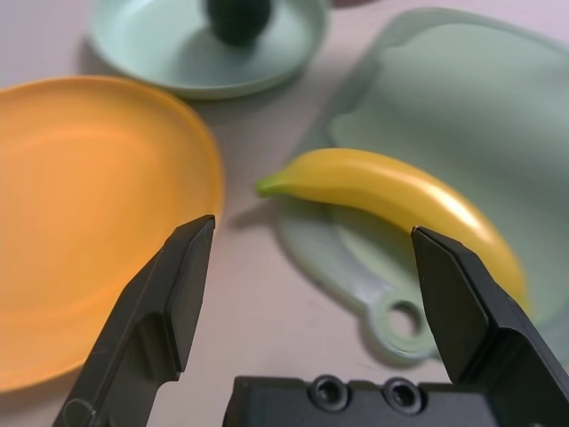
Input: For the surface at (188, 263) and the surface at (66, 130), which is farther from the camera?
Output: the surface at (66, 130)
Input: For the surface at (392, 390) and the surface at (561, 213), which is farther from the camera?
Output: the surface at (561, 213)
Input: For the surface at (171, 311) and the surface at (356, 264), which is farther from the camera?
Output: the surface at (356, 264)
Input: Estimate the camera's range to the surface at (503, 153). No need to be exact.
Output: roughly 24 cm
